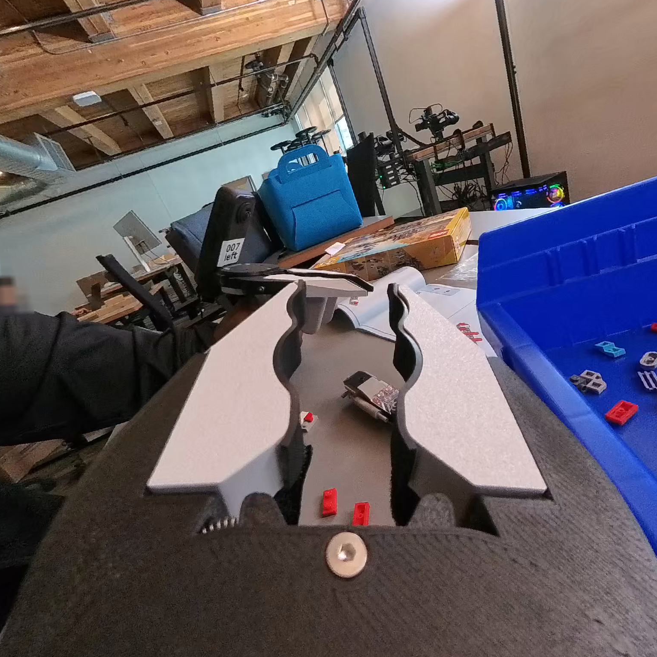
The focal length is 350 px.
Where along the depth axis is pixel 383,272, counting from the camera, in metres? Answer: 0.577
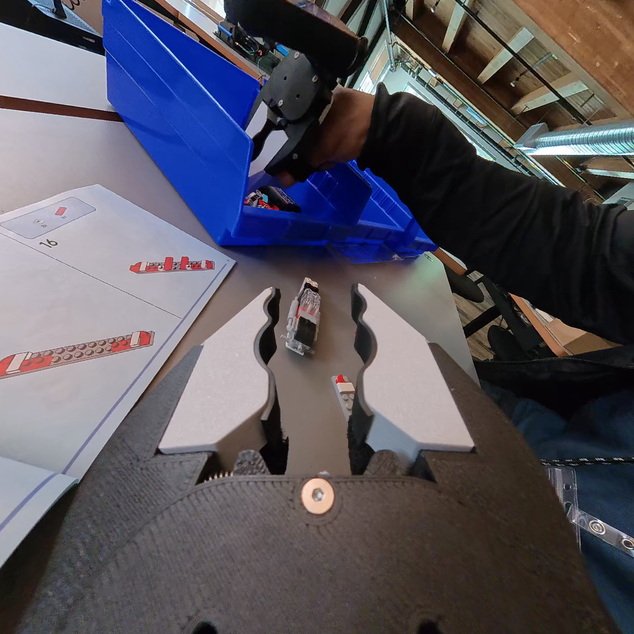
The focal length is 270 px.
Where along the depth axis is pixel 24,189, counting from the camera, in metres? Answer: 0.184
